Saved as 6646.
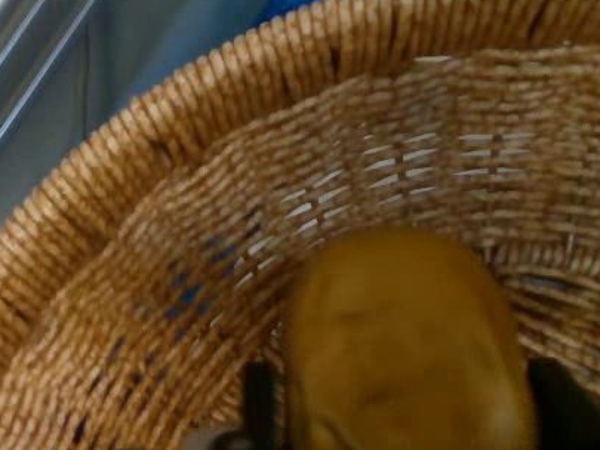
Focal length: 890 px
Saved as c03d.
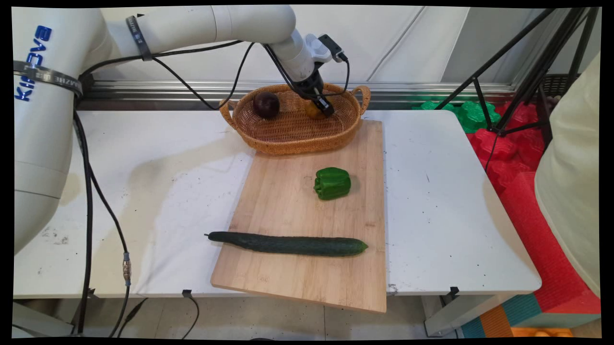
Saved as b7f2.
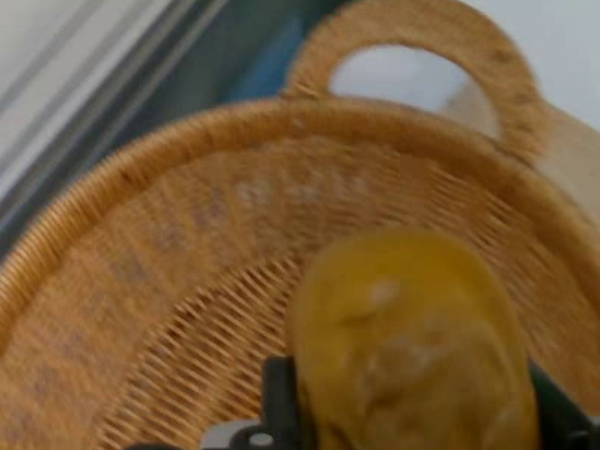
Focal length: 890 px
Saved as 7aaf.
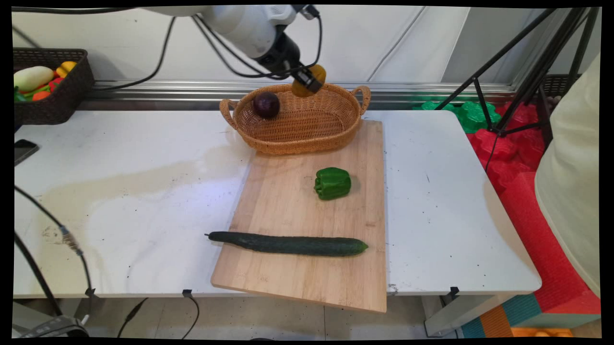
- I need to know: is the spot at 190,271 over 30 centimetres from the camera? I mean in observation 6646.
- No.
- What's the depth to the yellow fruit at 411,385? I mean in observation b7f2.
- Around 14.9 centimetres.
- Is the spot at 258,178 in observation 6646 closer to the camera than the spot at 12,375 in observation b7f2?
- Yes.
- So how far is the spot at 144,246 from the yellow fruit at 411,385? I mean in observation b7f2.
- Around 28.1 centimetres.
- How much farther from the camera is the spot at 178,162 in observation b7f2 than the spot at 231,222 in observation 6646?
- 18.8 centimetres.
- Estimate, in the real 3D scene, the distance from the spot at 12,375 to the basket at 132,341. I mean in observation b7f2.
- Around 5.9 centimetres.
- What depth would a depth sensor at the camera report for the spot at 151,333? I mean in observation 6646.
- Around 21.7 centimetres.
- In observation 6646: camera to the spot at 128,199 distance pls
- Around 19.0 centimetres.
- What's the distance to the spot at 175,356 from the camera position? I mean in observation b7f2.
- Around 41.8 centimetres.
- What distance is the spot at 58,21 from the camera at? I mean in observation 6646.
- Around 34.6 centimetres.
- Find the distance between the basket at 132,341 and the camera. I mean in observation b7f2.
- Around 42.0 centimetres.
